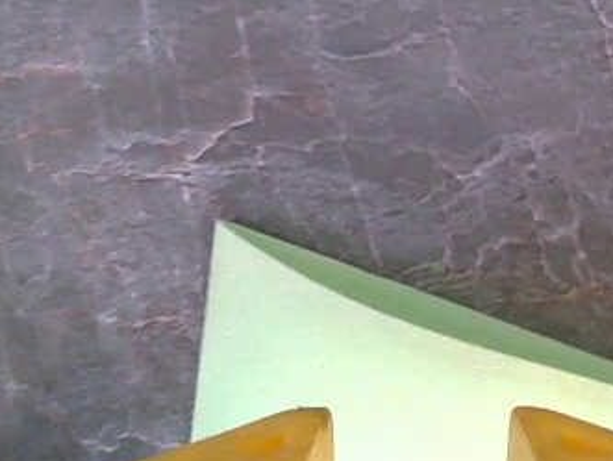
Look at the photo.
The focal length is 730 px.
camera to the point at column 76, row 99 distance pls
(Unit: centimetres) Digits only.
14.9
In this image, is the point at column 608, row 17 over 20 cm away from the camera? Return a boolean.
False
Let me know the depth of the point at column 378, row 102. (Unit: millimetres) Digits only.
114
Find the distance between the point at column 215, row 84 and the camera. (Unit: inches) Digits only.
5.1
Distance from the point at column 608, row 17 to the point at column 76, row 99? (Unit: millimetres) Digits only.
103
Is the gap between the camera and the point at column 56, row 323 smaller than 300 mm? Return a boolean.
True
